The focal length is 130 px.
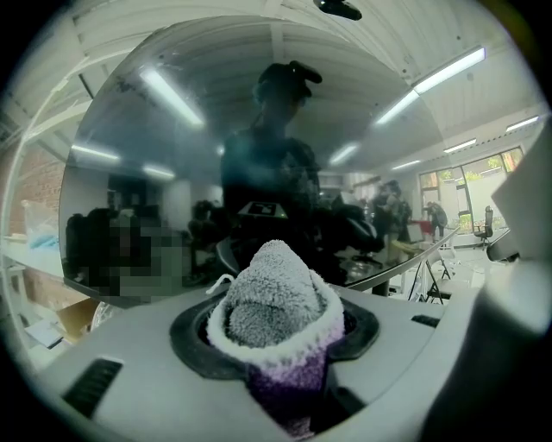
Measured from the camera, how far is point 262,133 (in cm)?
11.3

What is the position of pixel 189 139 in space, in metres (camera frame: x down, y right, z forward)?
(-0.074, -0.080, 0.099)

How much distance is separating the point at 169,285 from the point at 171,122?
0.161 metres

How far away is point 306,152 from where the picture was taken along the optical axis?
121 mm

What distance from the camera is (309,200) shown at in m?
0.122

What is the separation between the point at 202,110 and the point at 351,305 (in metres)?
0.205

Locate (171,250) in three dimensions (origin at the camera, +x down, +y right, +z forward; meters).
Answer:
(0.029, -0.092, 0.097)

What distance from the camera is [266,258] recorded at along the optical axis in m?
0.087

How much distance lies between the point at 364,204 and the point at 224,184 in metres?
0.150

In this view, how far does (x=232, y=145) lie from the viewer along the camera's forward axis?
108mm

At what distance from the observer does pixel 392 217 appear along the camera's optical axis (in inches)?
5.59

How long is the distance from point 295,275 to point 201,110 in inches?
6.78

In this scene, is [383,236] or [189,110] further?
[383,236]

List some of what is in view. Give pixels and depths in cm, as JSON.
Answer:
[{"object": "cloth", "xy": [273, 302], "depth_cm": 5.7}]

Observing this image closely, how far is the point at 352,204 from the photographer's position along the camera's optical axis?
13.0cm

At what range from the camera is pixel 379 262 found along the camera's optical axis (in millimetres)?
138

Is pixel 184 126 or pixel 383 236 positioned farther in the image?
pixel 383 236
